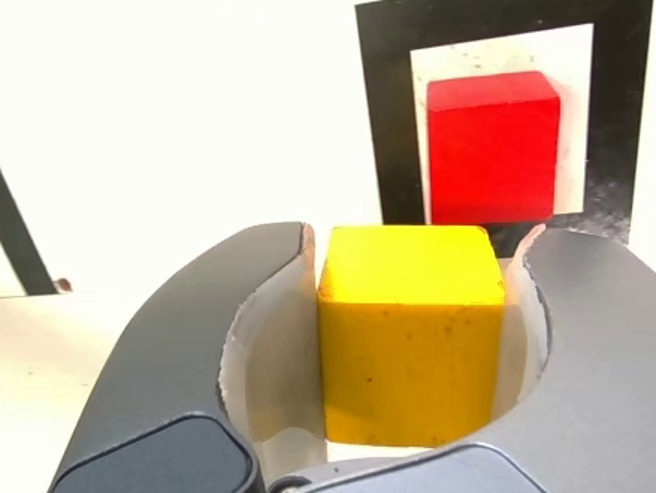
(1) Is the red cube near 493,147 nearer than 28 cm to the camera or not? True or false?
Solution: True.
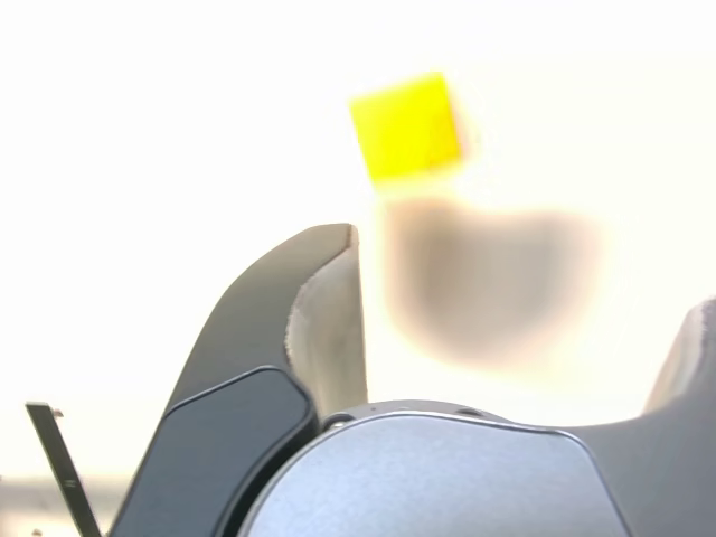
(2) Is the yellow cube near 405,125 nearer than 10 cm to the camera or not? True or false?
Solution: False.
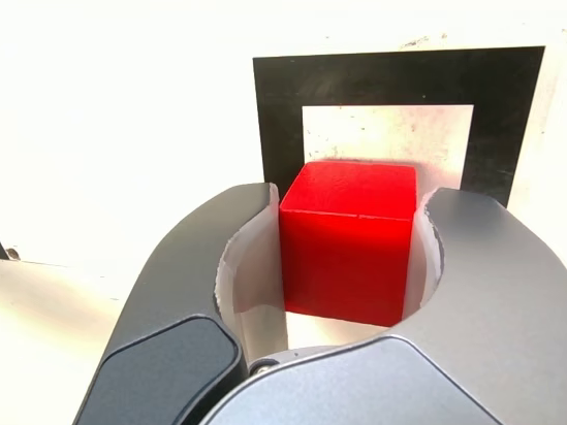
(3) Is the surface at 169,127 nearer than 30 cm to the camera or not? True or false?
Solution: True.
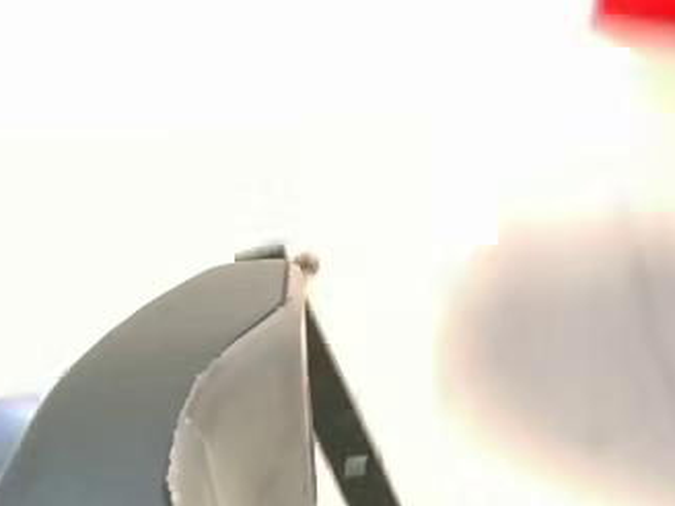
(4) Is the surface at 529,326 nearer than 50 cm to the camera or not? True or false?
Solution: True.
